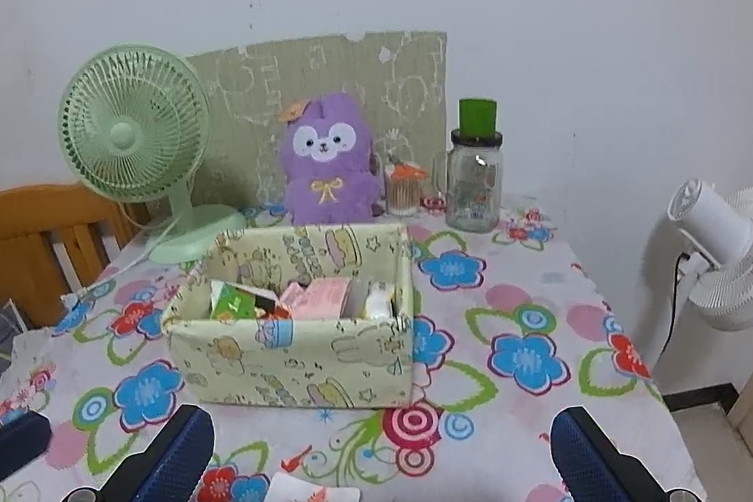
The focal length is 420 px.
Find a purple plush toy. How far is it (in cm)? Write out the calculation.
Position in the image: (325, 154)
Opposite edges: (282, 165), (371, 155)
Span in the image = √((371 − 282)² + (165 − 155)²) = 90 px
Physical span ≈ 13.3 cm
Depth = focal length × physical span / span in the image = 420 × 13.3 / 90 = 62.1 cm
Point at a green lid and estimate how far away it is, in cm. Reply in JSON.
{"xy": [478, 113], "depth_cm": 51.8}
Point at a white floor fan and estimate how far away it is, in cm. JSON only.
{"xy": [733, 234], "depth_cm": 53.2}
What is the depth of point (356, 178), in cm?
58.7
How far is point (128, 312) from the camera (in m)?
0.48
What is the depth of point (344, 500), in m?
0.28
